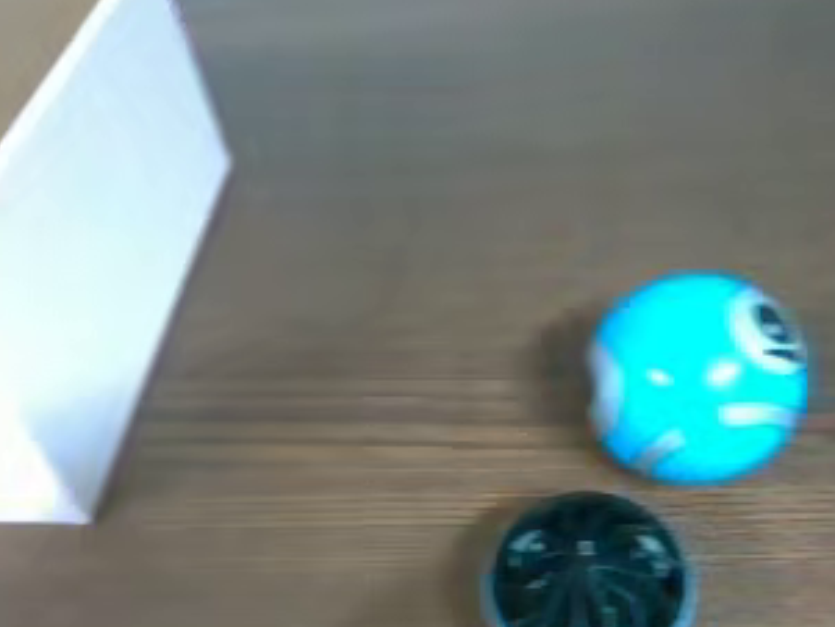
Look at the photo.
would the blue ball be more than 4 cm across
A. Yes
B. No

A

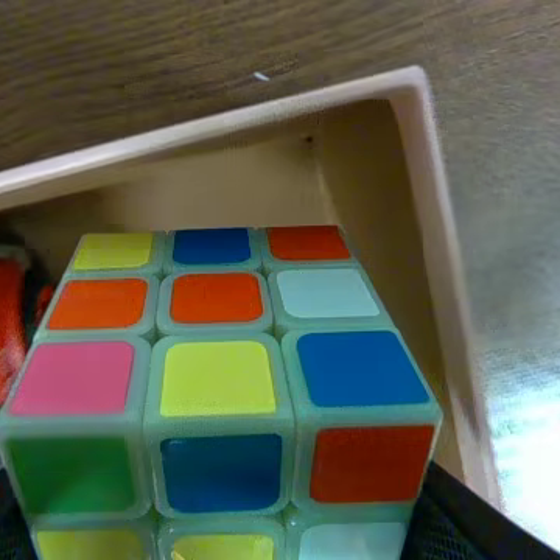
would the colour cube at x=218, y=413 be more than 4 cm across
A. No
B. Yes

A

